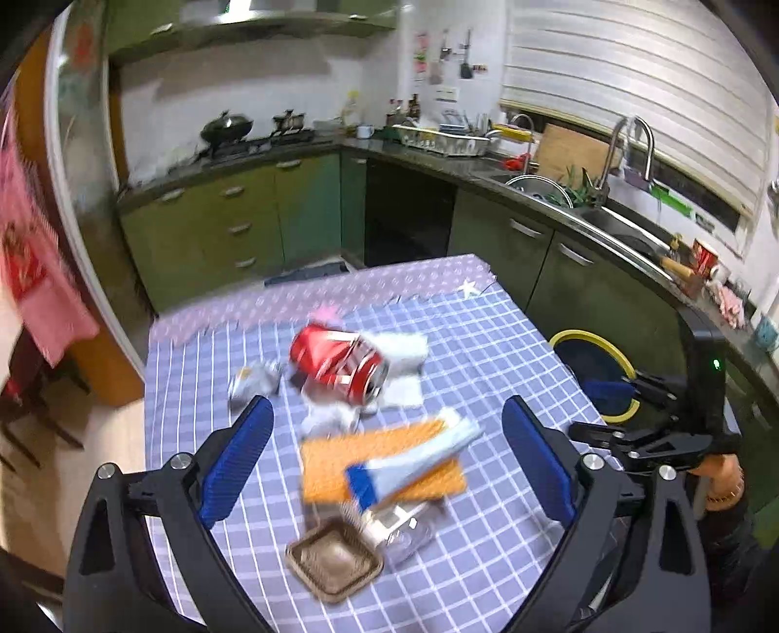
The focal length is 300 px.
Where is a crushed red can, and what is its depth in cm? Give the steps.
Location: (342, 361)
Opposite edges: (324, 385), (356, 333)
Apparent span = √((356 − 324)² + (385 − 333)²) = 61 px
True span ≈ 7.3 cm
Distance from the camera = focal length × true span / apparent span = 300 × 7.3 / 61 = 35.9 cm
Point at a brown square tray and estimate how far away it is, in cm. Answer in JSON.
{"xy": [331, 559], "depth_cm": 21.5}
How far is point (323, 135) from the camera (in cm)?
171.7
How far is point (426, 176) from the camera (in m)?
1.10
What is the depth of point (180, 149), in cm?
125.9
